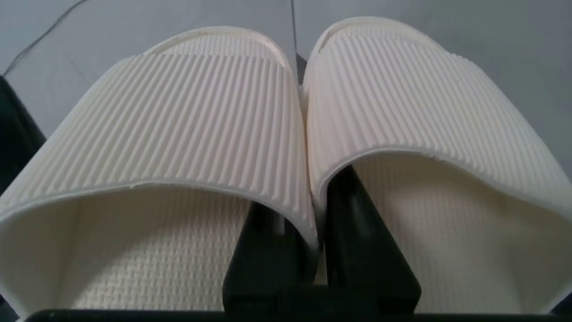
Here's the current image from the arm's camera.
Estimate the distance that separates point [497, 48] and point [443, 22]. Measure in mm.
72 mm
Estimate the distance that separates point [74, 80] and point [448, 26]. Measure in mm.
1024 mm
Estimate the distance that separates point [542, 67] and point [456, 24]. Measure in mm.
110 mm
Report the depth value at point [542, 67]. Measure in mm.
335 mm
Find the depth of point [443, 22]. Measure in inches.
14.7 in
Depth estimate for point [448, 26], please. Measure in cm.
37.4 cm
